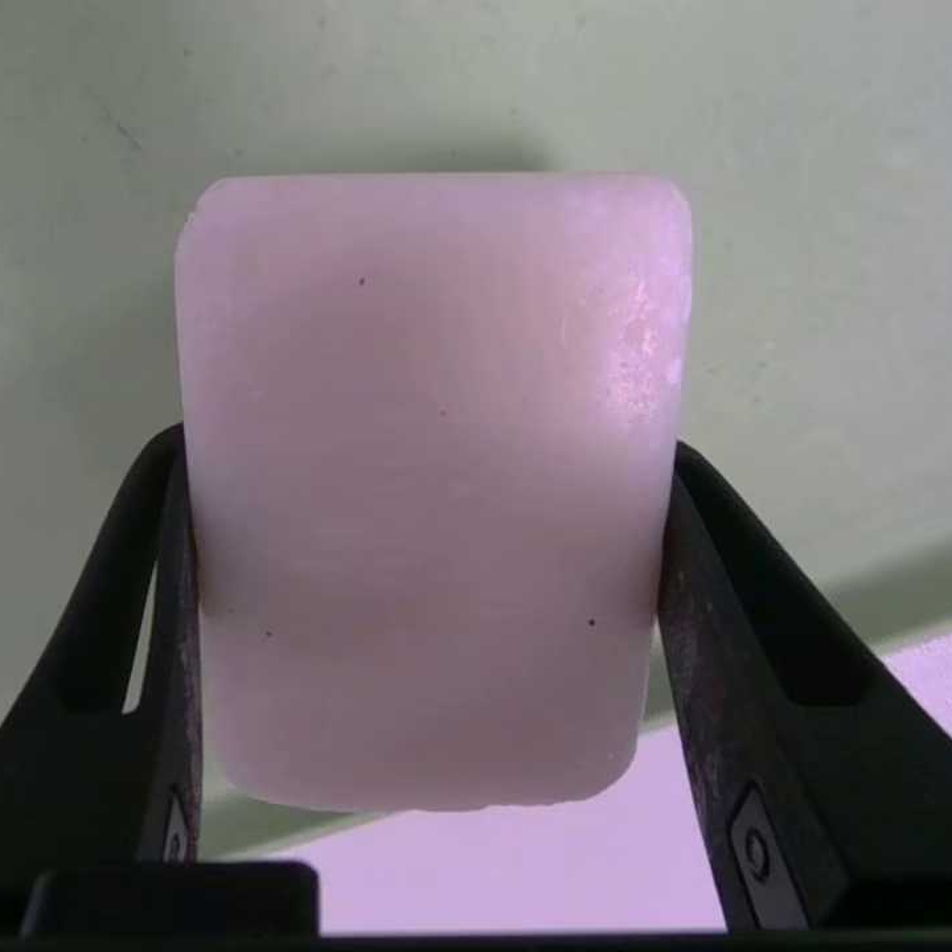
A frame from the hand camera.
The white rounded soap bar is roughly 6 centimetres across.
